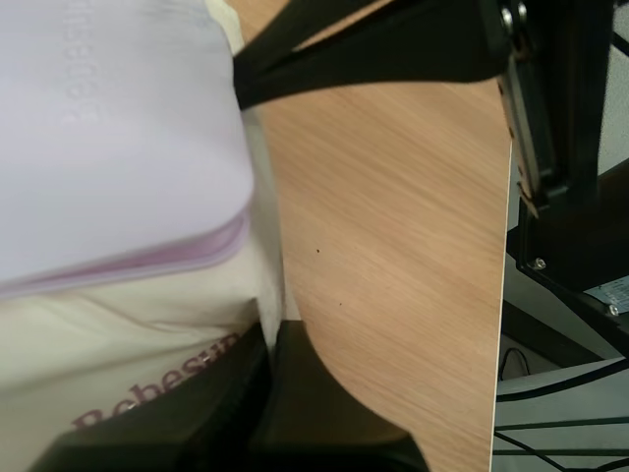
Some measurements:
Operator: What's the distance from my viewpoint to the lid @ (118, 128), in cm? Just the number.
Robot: 8.4
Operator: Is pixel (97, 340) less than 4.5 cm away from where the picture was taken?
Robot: No
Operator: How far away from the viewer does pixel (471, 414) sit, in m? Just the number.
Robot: 0.198
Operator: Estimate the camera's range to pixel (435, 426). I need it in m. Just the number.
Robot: 0.187
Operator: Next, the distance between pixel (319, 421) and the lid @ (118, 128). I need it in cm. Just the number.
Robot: 7.3
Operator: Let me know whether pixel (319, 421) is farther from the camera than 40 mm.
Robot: Yes
